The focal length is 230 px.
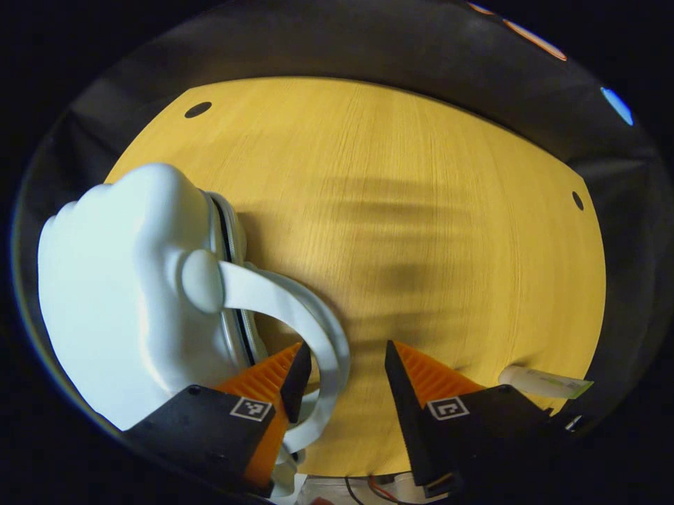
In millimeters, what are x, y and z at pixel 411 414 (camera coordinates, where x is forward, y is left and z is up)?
(64, -29, -74)

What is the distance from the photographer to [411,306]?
200mm

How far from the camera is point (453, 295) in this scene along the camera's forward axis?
0.671ft

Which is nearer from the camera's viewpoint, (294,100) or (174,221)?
(174,221)

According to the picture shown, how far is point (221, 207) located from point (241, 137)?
183 millimetres

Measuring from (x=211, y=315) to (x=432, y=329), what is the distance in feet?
0.62

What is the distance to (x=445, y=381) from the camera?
80 mm

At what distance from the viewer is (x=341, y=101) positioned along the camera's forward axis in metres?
0.28

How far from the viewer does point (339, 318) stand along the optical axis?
19.3 cm

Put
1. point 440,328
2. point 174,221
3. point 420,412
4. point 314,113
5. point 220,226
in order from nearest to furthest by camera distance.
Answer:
point 420,412
point 174,221
point 220,226
point 440,328
point 314,113

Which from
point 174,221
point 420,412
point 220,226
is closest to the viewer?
point 420,412

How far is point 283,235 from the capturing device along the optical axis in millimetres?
211

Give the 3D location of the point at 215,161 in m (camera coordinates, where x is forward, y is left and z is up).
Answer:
(0.234, 0.156, 0.131)

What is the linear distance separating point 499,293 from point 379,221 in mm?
172

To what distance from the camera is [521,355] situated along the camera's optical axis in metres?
0.18

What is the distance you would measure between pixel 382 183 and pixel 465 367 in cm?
25.1

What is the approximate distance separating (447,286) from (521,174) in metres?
0.29

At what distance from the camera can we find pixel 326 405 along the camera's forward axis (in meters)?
0.12

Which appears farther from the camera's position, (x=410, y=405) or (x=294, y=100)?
(x=294, y=100)

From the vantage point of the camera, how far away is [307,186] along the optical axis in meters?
0.23

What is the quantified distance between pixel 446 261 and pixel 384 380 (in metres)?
0.15

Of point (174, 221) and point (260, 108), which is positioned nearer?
point (174, 221)

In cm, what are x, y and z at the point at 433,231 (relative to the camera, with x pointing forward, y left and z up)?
(22.3, -10.3, 2.6)
